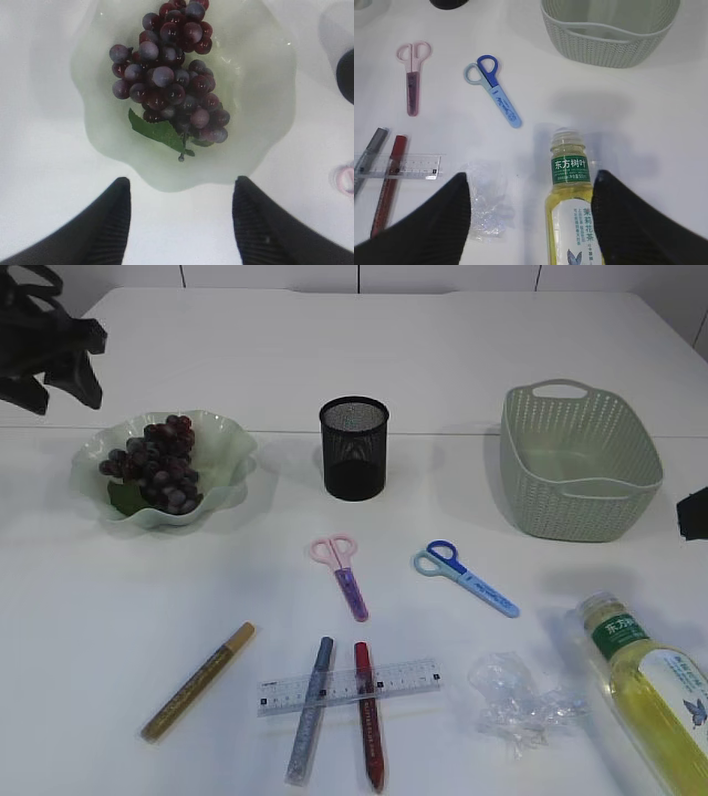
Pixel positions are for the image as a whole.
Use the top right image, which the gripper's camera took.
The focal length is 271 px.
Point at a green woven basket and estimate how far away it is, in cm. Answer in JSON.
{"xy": [608, 28], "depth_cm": 27.4}
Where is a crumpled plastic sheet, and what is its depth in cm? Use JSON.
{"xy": [487, 205], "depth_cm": 33.3}
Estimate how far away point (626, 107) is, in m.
0.350
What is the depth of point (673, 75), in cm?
35.6
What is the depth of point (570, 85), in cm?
37.1
